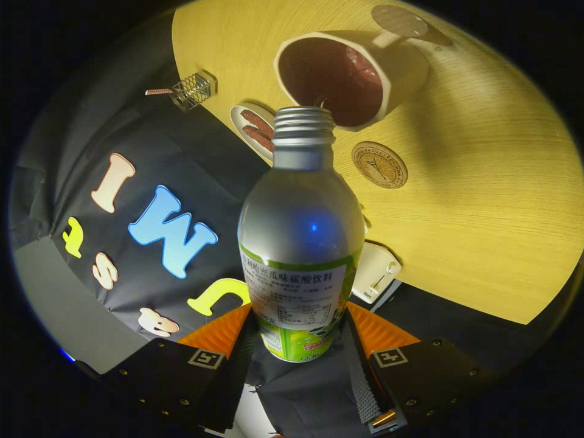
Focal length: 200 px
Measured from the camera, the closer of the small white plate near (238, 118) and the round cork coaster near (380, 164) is the round cork coaster.
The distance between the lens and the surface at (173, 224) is 0.704 metres.
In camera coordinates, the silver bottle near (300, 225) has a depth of 0.074 metres.
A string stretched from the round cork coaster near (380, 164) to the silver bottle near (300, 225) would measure 0.254 metres.
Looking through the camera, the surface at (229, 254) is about 0.747 metres away.
